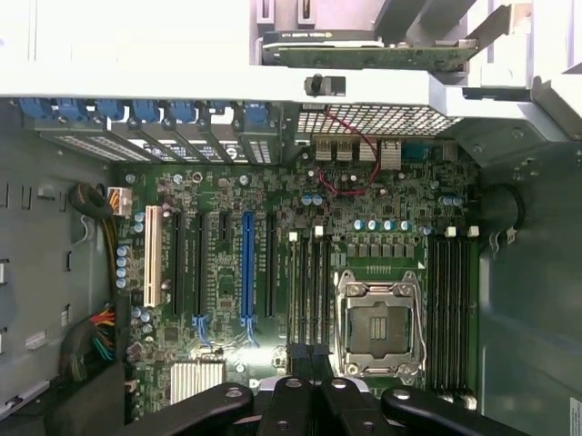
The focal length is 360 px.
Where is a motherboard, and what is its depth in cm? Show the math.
Position in the image: (245, 262)
Endpoints: (121, 292), (473, 265)
Apparent size = √((473 - 121)² + (292 - 265)²) = 353 px
Physical size ≈ 31.8 cm
Depth = focal length · physical size / apparent size = 360 · 31.8 / 353 = 32.4 cm
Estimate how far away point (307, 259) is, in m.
0.321
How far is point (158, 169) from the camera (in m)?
0.321
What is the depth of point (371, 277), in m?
0.323
